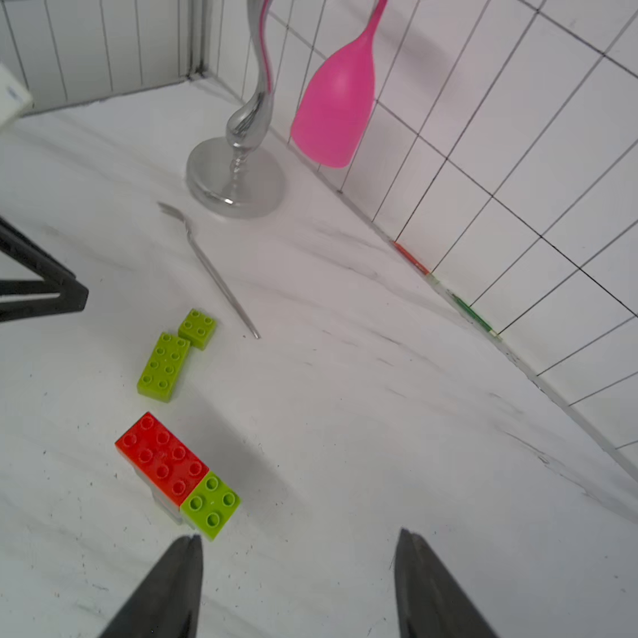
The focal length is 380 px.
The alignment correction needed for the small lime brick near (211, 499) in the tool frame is 6.4 centimetres to the left and 12.8 centimetres down.
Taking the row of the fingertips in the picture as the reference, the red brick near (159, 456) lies above it.
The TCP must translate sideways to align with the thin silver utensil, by 10.4 centimetres to the left.
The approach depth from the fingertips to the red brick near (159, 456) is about 14.8 centimetres.
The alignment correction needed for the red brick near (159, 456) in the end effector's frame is 10.3 centimetres to the left and 10.6 centimetres down.
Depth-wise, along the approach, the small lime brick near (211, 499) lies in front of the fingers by 13.2 centimetres.
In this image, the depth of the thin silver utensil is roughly 47.9 centimetres.
